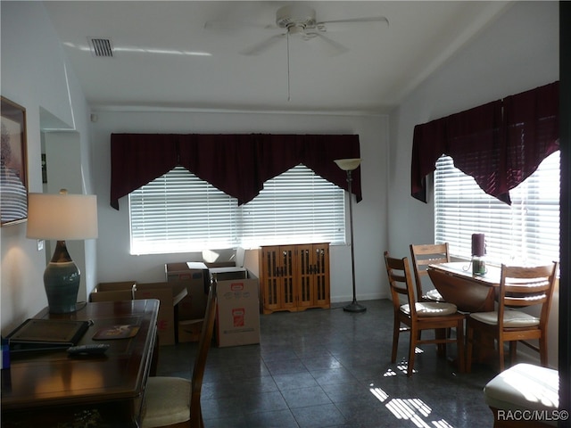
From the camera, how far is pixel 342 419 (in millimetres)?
2771

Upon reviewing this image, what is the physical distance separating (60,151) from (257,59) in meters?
2.05

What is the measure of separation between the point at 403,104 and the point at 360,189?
116cm

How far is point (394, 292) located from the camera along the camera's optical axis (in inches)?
142

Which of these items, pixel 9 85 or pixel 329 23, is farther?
pixel 329 23

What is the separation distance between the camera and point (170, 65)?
427 centimetres

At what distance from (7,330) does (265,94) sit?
3593 mm

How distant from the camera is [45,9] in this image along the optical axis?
3.17 metres

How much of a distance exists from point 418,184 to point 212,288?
3.39 metres

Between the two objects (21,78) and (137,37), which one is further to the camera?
(137,37)

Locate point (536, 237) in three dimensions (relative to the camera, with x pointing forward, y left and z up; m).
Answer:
(3.54, -1.99, -0.19)

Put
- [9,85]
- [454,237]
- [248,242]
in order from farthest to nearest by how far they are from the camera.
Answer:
[248,242] → [454,237] → [9,85]

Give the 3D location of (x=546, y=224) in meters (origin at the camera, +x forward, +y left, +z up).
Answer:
(3.42, -2.00, -0.08)

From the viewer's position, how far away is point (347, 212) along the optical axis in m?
5.84

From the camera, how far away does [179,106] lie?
518 cm

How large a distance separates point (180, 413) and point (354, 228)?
13.5 ft

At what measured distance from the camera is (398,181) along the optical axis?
561 centimetres

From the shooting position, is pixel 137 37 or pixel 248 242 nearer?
pixel 137 37

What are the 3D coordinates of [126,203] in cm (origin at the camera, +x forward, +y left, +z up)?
(523, 186, 12)

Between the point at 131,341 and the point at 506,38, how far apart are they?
3667mm

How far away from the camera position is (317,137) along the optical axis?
5613 mm

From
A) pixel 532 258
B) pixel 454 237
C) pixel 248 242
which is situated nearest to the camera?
pixel 532 258

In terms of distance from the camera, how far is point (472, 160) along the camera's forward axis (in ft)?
13.5
